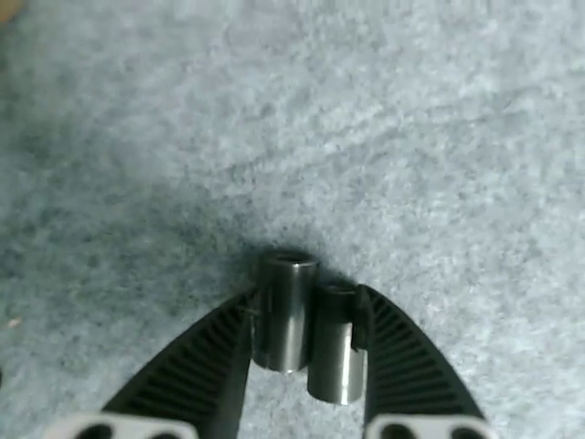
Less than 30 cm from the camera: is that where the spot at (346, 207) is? Yes
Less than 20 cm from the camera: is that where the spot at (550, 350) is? Yes
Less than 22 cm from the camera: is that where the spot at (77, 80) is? Yes
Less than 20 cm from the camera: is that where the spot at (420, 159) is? Yes
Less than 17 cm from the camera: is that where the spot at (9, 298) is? Yes
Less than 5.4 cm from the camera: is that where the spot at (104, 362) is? No
